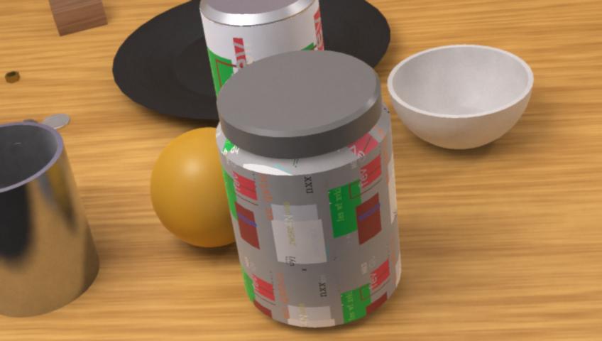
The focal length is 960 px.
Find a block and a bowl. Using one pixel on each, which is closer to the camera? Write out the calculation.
Block: at (77, 15), depth: about 79.5 cm
Bowl: at (461, 93), depth: about 63.4 cm
Compare the depths: 63.4 < 79.5
Closer to the camera: bowl
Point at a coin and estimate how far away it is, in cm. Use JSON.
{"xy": [57, 121], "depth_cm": 68.2}
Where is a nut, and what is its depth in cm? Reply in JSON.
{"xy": [12, 77], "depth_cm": 73.8}
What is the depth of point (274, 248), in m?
0.45
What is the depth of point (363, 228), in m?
0.45
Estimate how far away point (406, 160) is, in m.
0.60
